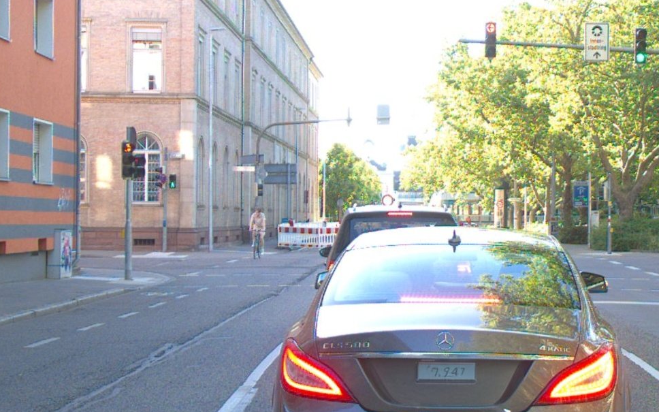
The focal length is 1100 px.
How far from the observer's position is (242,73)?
187 feet

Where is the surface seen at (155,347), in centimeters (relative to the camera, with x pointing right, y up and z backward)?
(-207, -162, -1349)

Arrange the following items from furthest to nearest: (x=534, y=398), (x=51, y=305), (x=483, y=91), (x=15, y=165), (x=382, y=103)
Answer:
(x=483, y=91)
(x=382, y=103)
(x=15, y=165)
(x=51, y=305)
(x=534, y=398)

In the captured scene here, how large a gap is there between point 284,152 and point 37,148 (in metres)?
46.7

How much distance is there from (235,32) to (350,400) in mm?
50198

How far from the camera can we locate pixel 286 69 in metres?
73.1

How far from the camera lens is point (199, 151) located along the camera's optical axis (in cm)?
4603

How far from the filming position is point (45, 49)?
2624 centimetres

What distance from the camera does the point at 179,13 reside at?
4507cm

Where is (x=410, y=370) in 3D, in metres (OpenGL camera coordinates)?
(0.37, -0.71, -4.99)

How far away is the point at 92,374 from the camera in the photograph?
11252mm

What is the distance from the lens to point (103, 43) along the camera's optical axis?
1782 inches

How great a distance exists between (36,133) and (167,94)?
65.7 feet

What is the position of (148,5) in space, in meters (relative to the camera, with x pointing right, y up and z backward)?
(-7.20, 7.69, -45.15)

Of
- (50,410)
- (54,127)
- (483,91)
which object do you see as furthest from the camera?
(483,91)

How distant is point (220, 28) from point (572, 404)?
4702cm

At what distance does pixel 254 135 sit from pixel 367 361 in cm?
5462

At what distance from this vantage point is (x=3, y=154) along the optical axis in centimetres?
2350

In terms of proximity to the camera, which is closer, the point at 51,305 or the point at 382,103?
the point at 51,305

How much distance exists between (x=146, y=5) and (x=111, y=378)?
35.8 meters

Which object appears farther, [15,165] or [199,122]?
[199,122]

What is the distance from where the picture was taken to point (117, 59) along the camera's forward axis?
45222mm

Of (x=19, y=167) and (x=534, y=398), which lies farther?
(x=19, y=167)
